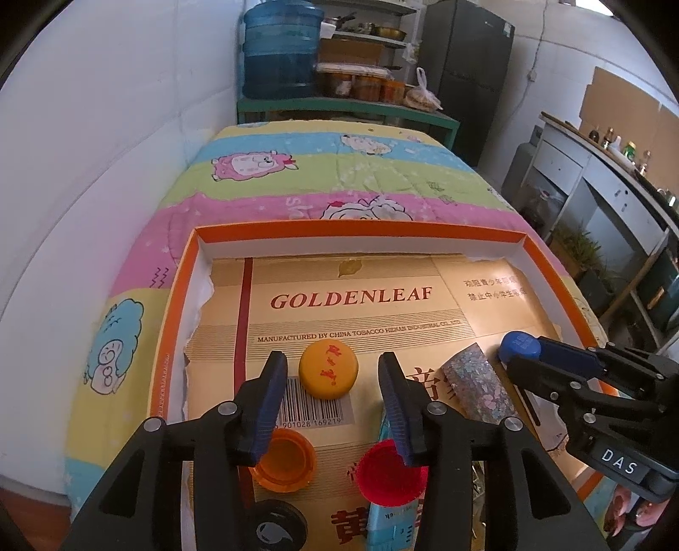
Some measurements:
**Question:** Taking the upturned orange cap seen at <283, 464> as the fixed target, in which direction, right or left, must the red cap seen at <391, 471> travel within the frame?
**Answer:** left

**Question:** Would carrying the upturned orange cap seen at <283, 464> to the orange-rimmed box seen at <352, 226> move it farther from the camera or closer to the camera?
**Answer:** farther

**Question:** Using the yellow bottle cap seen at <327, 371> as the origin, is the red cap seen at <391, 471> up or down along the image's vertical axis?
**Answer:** down

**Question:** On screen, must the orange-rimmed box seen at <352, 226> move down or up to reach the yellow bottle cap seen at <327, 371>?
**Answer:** down

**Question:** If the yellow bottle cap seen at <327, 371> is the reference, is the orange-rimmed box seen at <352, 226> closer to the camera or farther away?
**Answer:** farther

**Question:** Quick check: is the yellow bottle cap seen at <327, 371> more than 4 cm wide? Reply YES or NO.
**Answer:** NO

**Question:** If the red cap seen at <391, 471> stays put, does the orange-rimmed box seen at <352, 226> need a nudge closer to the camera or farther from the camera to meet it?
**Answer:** closer

